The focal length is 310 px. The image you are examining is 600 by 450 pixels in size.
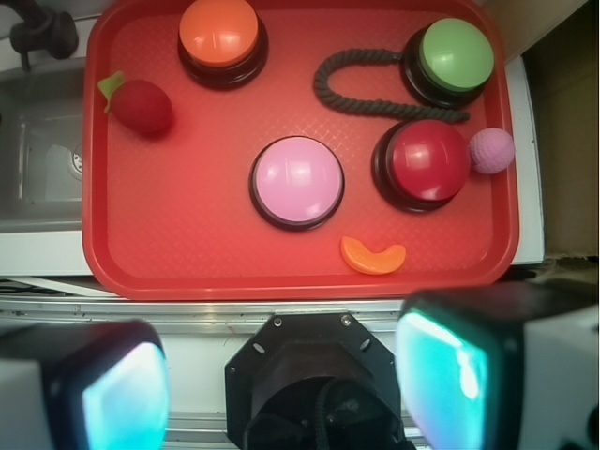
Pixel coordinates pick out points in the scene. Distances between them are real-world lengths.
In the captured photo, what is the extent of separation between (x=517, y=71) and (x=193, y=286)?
39.7 cm

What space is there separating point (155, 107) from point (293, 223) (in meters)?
0.16

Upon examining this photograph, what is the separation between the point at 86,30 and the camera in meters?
0.29

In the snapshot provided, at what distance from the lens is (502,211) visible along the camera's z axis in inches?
11.18

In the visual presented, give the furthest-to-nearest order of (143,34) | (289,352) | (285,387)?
(143,34) > (289,352) > (285,387)

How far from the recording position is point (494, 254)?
28.5cm

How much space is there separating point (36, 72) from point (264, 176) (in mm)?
269

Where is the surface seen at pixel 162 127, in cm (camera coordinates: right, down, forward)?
(-11.2, -9.4, 27.8)

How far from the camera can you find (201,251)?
285 millimetres

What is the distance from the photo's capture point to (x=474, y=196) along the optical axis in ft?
0.96

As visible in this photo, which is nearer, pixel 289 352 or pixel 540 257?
pixel 289 352

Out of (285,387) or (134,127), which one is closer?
(285,387)

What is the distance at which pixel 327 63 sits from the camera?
0.29 meters

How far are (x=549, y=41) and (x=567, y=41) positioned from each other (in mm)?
24

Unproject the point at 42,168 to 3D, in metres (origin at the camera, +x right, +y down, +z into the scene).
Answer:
(-0.238, -0.060, 0.287)

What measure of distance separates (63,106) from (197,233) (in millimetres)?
189

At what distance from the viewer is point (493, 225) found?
0.29 meters

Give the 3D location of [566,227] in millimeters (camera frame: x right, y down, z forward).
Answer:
(278, -2, 282)

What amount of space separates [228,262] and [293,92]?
0.17 metres

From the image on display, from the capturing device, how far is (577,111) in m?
0.26

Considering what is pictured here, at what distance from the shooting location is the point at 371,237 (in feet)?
0.95

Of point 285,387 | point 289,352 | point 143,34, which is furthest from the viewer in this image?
point 143,34
